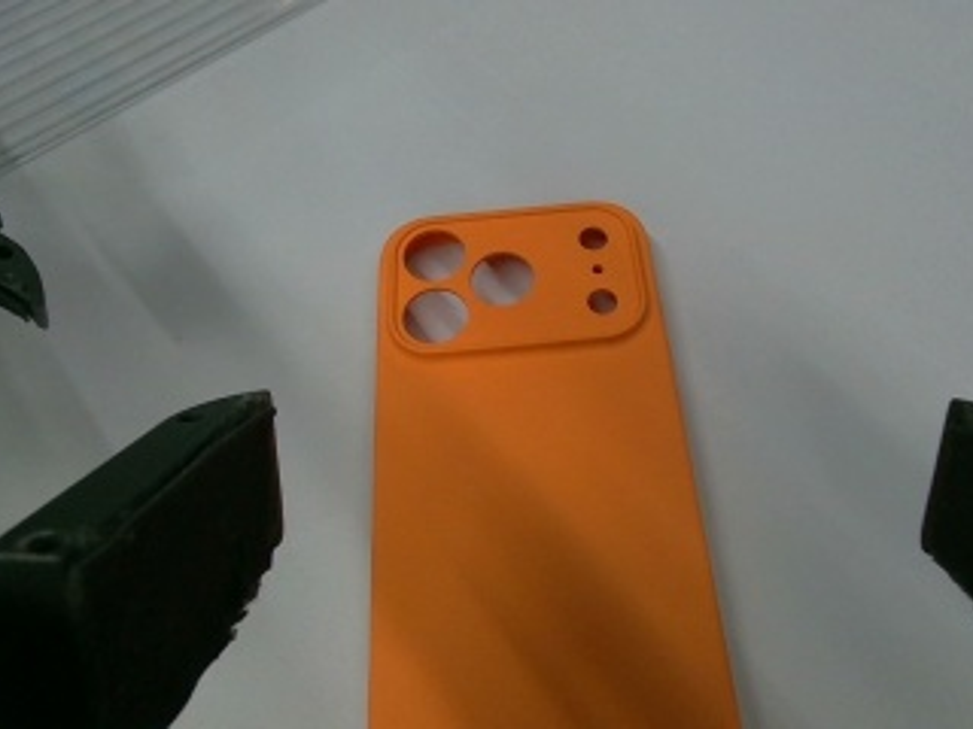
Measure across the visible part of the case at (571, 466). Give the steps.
Physical size ≈ 7.4 cm
Opposite edges: (375, 466), (691, 466)
Size in the image = 691 - 375 = 316 px
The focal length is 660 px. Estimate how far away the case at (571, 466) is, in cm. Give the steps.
Depth = focal length * physical size / size in the image = 660 * 7.4 / 316 = 15.5 cm
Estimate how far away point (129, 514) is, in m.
0.057
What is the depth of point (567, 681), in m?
0.135
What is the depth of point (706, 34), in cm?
23.4
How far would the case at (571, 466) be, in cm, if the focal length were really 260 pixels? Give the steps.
Depth = focal length * physical size / size in the image = 260 * 7.4 / 316 = 6.1 cm
